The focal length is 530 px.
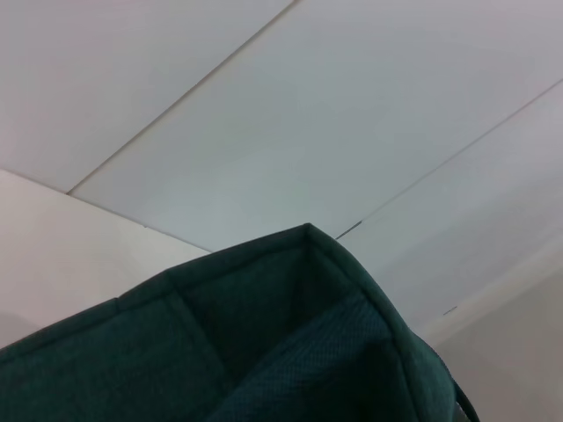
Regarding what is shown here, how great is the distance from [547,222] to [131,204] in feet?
3.002

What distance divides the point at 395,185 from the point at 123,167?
363 mm

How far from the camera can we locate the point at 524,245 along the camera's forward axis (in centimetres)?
117.2

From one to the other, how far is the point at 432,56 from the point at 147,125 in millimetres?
270

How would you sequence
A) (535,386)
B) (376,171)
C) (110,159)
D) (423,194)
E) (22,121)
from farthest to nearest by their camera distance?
(535,386)
(423,194)
(376,171)
(110,159)
(22,121)

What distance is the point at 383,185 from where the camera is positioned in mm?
667

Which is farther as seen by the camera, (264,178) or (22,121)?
(264,178)

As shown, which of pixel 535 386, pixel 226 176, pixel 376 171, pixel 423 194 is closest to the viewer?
pixel 226 176

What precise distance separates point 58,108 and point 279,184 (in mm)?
250

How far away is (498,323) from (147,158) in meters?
1.472

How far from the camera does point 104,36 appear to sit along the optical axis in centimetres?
34.5

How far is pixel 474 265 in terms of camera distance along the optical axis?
112.9cm

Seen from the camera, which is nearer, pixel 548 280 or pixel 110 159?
pixel 110 159

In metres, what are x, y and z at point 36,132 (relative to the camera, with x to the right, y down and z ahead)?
(-0.169, -0.057, 0.382)

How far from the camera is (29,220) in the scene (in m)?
0.388

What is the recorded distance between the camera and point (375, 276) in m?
0.924

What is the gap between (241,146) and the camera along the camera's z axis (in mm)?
488

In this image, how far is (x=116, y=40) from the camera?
1.150 ft

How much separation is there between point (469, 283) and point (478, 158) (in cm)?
59.1

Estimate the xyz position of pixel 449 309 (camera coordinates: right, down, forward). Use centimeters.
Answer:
(43.7, 24.5, 136.5)

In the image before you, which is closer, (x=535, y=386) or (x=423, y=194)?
(x=423, y=194)

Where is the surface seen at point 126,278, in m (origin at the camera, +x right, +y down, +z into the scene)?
(-0.125, 0.054, 0.449)

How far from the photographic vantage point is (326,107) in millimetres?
495
